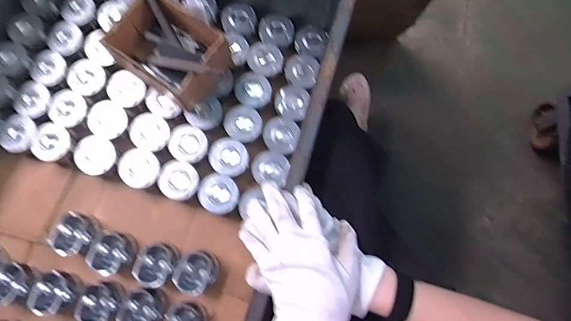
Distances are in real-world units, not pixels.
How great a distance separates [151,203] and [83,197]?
0.467ft

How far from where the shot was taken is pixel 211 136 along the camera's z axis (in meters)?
0.776

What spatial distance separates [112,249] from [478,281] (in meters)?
0.970

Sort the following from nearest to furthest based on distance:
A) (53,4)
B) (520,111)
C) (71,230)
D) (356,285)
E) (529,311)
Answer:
1. (356,285)
2. (71,230)
3. (53,4)
4. (529,311)
5. (520,111)

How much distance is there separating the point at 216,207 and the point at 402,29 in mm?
774

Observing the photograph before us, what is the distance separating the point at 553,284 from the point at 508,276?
0.116 metres

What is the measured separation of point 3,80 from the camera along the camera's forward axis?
762 mm

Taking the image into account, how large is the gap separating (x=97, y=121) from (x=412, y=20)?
85.8cm

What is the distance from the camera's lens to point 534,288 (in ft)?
3.289

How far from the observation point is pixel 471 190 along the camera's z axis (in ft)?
3.567

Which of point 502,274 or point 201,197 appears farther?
point 502,274

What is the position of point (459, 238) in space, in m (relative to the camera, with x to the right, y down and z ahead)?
(0.523, 0.233, 1.063)

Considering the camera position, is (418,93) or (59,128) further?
(418,93)

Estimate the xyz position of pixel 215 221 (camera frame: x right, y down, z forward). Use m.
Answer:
(-0.142, 0.125, 0.720)

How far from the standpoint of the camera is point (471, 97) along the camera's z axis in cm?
120.4

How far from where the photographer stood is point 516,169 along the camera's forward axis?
1087 mm

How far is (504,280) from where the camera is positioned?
3.357 feet

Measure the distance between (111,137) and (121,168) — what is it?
0.073 metres

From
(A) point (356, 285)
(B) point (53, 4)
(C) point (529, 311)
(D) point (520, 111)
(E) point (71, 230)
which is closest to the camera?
(A) point (356, 285)

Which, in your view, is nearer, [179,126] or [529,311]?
[179,126]

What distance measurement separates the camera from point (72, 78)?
0.752 meters

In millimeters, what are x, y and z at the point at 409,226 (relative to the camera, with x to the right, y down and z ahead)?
(376, 198, 1068)

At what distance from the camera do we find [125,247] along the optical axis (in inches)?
26.66
